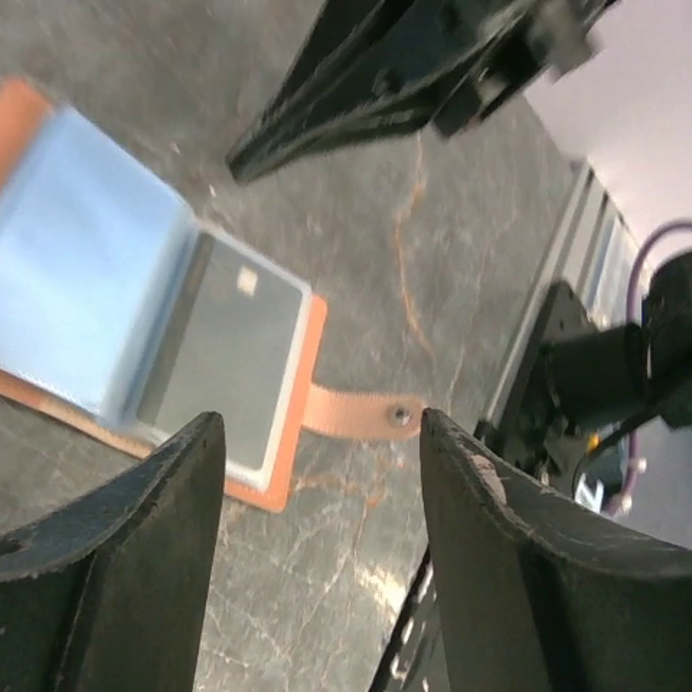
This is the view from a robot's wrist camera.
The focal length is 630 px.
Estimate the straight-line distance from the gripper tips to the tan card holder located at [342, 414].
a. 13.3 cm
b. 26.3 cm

a. 13.3 cm

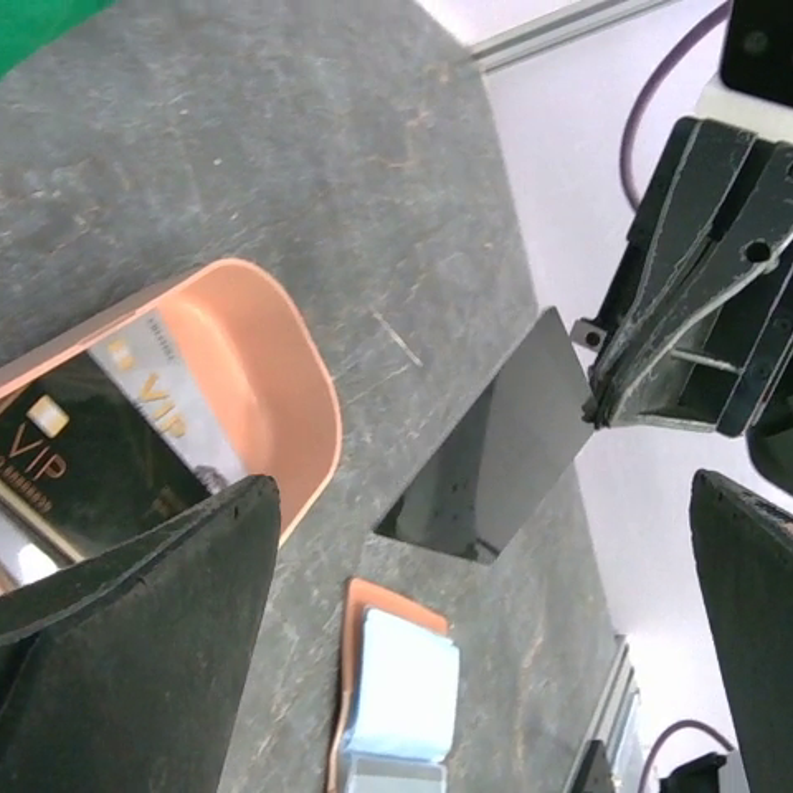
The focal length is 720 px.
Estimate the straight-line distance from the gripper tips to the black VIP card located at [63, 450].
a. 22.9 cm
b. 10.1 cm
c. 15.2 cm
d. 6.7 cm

c. 15.2 cm

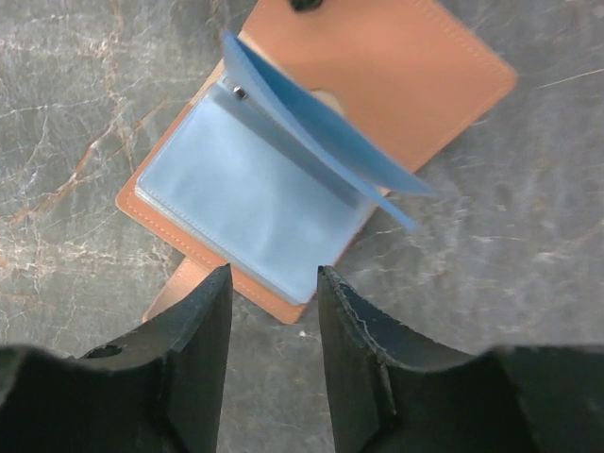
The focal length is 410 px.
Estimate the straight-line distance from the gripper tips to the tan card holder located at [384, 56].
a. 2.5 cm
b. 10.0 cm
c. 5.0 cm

b. 10.0 cm

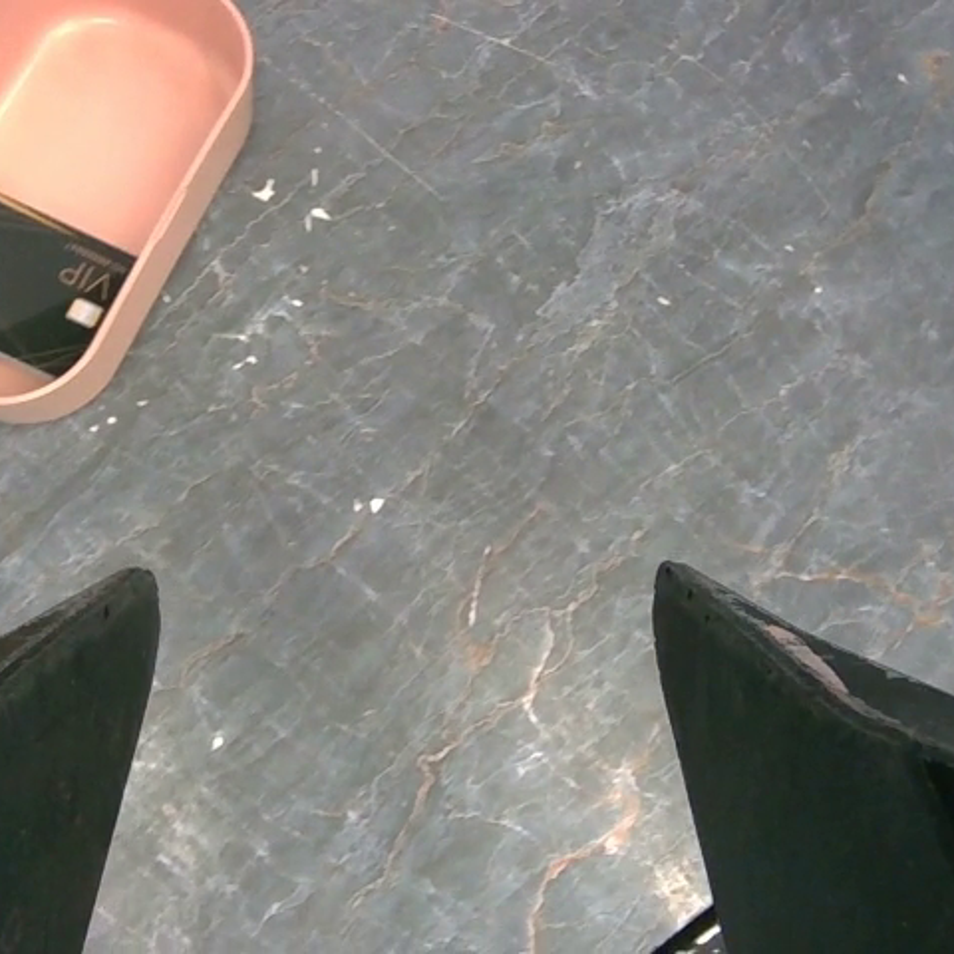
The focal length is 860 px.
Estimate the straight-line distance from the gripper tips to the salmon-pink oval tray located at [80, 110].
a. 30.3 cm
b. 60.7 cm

a. 30.3 cm

